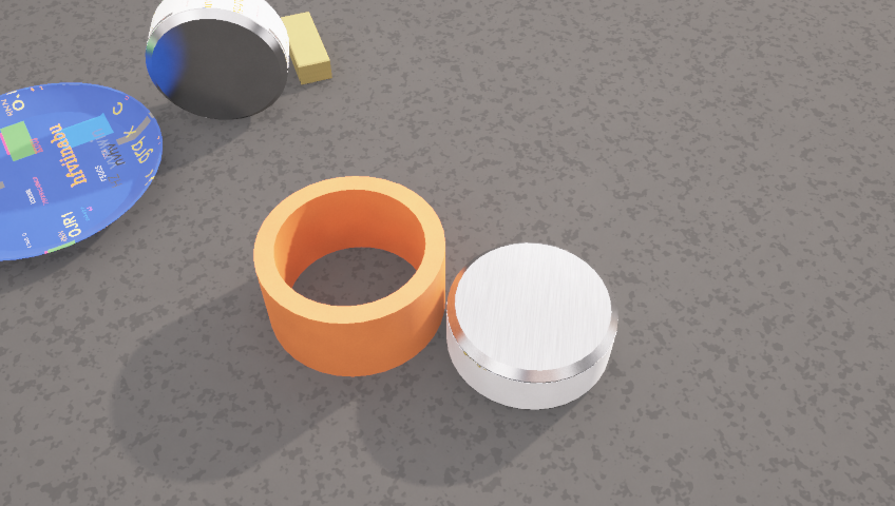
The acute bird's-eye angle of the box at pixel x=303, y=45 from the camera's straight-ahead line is 20 deg.
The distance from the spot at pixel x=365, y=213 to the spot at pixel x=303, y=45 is 17 cm.
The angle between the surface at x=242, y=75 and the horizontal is 90 deg.
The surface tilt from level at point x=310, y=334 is 90 deg.
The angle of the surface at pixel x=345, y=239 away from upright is 0 deg.
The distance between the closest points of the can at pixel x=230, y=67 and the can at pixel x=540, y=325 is 18 cm.
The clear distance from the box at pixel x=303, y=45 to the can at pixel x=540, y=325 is 20 cm.
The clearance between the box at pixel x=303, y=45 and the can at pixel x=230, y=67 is 1 cm.
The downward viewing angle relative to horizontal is 51 deg.
